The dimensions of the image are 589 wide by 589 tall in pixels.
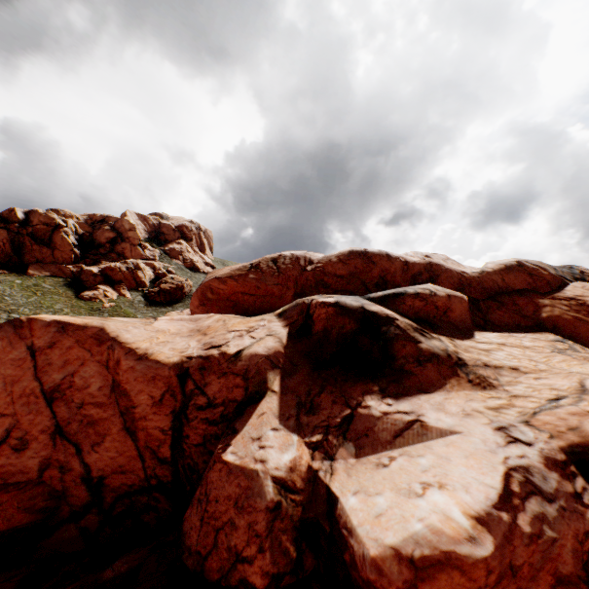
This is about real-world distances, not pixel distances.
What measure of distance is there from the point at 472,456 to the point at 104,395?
16653 mm

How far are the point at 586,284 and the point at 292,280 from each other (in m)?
22.3

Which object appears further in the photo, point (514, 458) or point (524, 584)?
point (514, 458)

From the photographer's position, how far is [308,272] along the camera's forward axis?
24906 mm

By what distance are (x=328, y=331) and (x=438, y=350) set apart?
5.85 metres

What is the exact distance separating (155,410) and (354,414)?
9.53 metres

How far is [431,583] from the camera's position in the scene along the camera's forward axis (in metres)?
7.10

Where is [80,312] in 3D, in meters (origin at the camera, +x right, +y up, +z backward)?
(-33.44, -2.80, -48.82)

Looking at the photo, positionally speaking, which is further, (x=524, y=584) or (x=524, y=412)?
(x=524, y=412)

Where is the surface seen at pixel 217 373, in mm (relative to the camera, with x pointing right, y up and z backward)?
(-3865, -3990, -15646)

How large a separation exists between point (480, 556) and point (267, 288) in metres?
20.2

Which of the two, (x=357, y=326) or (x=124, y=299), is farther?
(x=124, y=299)

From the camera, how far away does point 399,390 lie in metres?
14.4

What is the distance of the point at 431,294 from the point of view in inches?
777

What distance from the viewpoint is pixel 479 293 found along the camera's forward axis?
2314 centimetres

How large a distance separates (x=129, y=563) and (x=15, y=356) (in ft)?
38.9

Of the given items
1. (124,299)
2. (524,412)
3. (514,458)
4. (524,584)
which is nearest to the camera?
(524,584)

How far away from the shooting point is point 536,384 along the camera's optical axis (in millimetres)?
13128

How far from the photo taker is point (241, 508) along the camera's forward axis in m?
10.3

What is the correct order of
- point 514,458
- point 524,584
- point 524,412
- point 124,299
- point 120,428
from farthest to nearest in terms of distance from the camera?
point 124,299 > point 120,428 > point 524,412 > point 514,458 > point 524,584

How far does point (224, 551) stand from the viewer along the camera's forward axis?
10.1 metres

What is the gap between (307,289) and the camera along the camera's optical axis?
2446 centimetres

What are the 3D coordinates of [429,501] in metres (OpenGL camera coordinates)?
(3.81, -5.84, -8.63)
